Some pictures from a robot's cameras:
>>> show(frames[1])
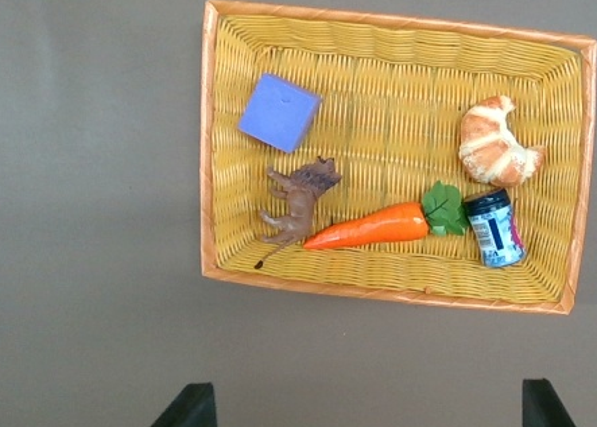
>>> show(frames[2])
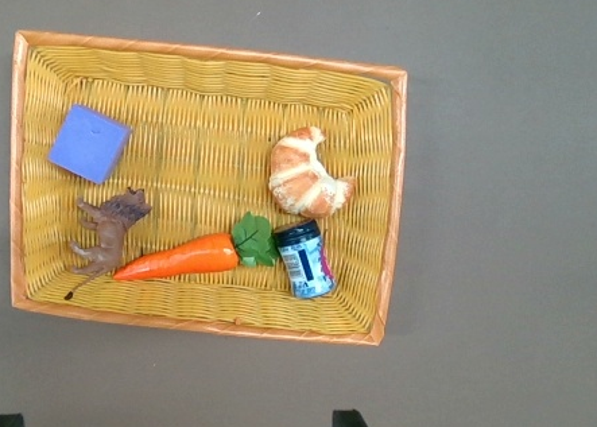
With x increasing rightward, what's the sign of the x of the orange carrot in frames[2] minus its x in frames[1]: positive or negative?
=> negative
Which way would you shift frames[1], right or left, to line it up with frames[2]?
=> left
